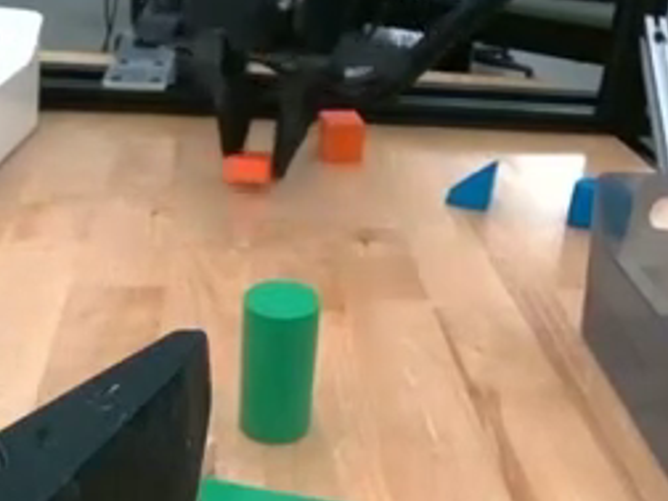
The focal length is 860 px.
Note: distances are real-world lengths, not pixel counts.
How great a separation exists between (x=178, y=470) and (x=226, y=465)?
0.813 ft

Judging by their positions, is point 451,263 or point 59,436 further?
point 451,263

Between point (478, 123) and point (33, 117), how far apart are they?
14.07 inches

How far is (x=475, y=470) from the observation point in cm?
34.2

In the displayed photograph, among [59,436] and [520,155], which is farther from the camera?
[520,155]

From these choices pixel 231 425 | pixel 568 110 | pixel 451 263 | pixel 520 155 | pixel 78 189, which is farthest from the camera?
pixel 568 110

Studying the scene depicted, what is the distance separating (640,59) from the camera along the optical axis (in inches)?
28.57

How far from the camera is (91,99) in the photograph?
0.69 meters

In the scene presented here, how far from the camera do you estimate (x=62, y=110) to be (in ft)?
2.25

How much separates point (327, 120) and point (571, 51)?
42.7 cm

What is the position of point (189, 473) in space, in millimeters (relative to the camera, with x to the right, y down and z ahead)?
(-16, 25, 98)

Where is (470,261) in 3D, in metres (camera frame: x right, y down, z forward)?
(0.082, 0.006, 0.509)

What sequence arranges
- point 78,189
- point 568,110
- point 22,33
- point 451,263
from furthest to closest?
point 568,110, point 22,33, point 78,189, point 451,263

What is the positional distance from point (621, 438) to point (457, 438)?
7.3 centimetres

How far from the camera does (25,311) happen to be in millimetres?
419

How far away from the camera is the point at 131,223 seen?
20.32 inches

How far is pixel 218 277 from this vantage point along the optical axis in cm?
46.5

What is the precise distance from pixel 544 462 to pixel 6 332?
248mm

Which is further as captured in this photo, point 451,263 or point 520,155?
point 520,155

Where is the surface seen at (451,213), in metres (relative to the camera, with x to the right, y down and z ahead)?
(0.079, -0.025, 0.568)

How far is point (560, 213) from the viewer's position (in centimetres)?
58.3

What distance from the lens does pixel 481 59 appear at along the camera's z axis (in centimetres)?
97.0

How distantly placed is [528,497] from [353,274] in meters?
0.18
